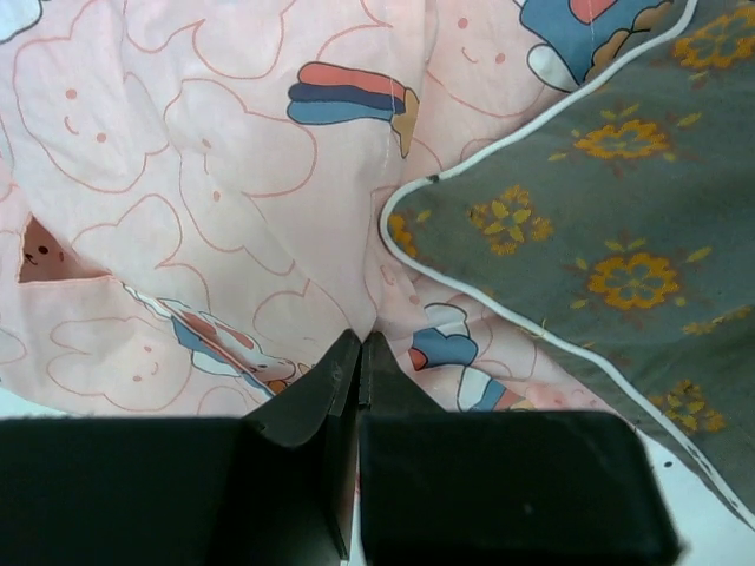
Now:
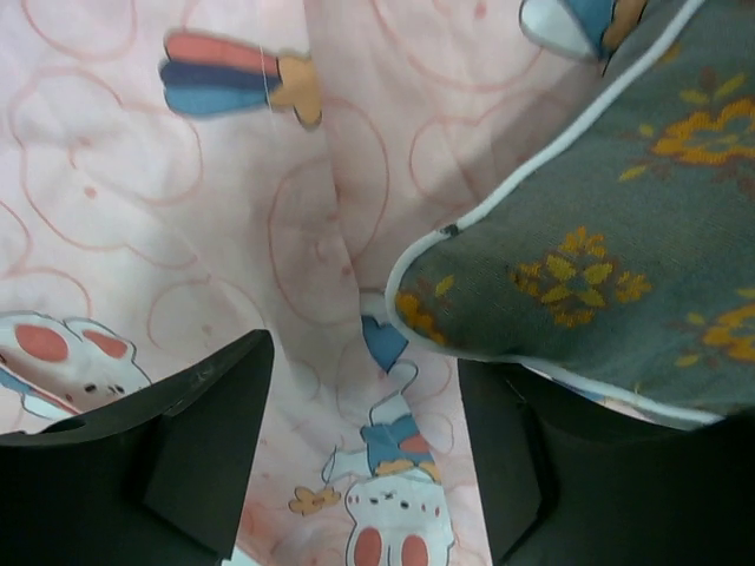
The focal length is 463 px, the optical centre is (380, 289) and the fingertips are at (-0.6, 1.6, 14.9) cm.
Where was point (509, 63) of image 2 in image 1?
[525, 99]
